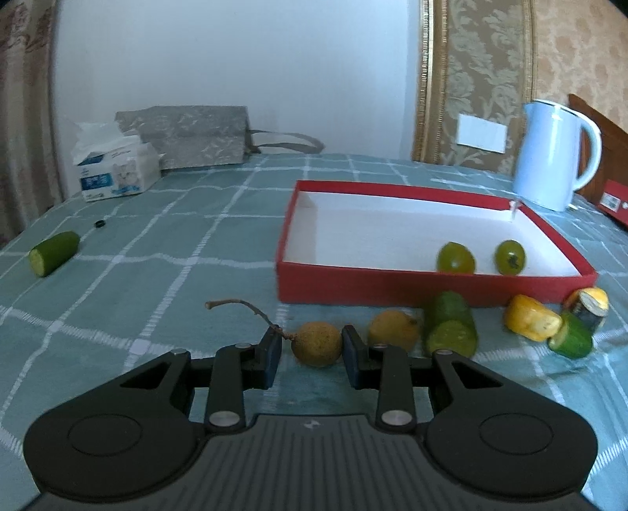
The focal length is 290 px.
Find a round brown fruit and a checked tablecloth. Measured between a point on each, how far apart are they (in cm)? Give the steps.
Round brown fruit: pixel (317, 344), depth ≈ 14.0 cm
Checked tablecloth: pixel (157, 275), depth ≈ 22.9 cm
Difference across the image ≈ 13.9 cm
Depth difference = 22.9 − 14.0 = 8.9 cm
Straight-line distance = √(difference across the image² + depth difference²) = √(13.9² + 8.9²) = 16.5 cm
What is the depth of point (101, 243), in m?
0.275
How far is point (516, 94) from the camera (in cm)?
61.2
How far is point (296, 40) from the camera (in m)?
0.639
